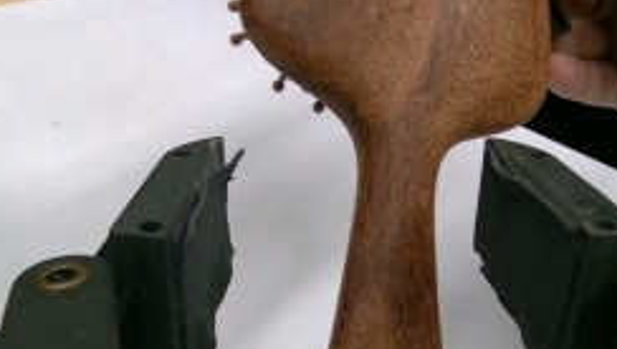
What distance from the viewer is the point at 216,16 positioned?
49.3cm

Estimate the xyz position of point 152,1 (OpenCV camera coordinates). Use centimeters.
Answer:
(-13.7, -15.2, 48.6)

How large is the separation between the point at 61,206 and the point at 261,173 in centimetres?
10.9

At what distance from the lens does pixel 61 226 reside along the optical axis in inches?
10.01

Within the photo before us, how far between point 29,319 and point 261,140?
0.949ft

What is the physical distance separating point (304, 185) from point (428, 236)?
21.9 centimetres

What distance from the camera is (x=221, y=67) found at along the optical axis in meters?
0.419

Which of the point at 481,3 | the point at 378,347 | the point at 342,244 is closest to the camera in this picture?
the point at 378,347

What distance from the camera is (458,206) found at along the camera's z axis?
1.131ft

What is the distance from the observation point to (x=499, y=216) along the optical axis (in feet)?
0.324

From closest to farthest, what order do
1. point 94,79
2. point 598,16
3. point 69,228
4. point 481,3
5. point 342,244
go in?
point 481,3, point 598,16, point 69,228, point 342,244, point 94,79

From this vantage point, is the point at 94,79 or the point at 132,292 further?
the point at 94,79

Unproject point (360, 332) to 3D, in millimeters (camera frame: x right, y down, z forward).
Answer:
(9, 28, 98)

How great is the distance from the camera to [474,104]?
0.117 meters

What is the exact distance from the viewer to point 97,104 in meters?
0.339

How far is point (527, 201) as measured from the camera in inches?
3.55

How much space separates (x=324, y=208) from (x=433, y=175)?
0.660 feet

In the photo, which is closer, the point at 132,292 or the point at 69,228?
the point at 132,292

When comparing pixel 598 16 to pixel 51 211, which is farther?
pixel 51 211

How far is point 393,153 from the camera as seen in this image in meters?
0.110

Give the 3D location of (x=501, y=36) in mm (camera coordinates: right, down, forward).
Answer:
(44, -31, 124)

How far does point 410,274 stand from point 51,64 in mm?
334

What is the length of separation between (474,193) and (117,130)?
22.8cm
